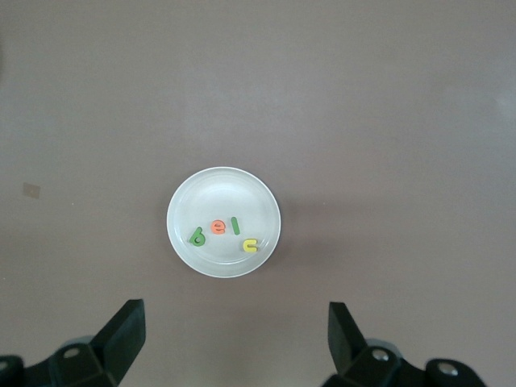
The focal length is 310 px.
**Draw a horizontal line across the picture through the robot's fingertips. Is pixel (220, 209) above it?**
Yes

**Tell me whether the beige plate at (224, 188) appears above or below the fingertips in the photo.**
Above

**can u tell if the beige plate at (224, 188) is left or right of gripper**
Left

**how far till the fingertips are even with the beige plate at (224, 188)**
About 0.399m

